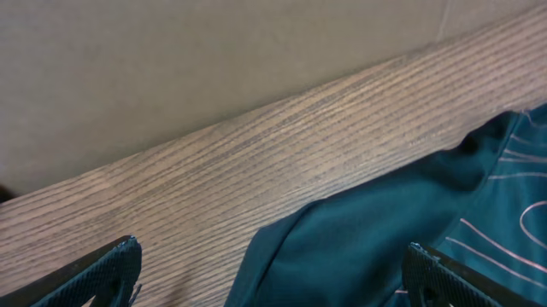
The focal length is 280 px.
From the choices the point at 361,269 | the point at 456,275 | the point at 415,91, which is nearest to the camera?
the point at 456,275

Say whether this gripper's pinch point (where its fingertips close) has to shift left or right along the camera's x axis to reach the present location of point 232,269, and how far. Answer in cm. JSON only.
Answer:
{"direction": "left", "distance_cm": 2.2}

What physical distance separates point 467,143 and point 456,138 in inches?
0.85

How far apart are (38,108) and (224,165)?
0.12m

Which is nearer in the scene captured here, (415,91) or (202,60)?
(202,60)

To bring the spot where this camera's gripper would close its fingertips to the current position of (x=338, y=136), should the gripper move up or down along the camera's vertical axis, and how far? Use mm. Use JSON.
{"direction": "up", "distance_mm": 46}

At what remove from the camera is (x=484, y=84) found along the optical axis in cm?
20.3

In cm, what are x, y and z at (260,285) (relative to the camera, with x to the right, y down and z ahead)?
(-0.7, 6.4, 13.4)

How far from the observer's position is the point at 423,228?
138mm

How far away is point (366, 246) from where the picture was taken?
13.9 centimetres

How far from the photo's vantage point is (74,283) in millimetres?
65

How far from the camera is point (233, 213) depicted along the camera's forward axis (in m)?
0.17

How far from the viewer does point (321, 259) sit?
138 millimetres

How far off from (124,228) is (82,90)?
0.09m

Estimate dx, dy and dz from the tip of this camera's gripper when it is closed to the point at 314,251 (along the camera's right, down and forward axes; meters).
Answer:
(0.021, 0.016, 0.045)

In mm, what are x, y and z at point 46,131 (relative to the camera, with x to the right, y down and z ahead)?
(-156, -15, 188)

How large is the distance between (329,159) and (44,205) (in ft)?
0.69

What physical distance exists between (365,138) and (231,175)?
0.10 metres

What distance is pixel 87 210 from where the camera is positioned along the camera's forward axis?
19.3 cm

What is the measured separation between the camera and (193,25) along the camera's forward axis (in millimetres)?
165

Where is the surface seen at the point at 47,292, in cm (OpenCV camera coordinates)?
(-4.8, 2.9, 5.8)

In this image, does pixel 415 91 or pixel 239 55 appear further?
pixel 415 91

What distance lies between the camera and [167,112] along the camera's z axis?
8.15 inches

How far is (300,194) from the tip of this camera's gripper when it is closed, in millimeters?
82

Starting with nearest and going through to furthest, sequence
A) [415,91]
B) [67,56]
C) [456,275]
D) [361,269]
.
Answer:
[456,275], [361,269], [67,56], [415,91]

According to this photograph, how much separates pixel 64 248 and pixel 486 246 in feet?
0.79
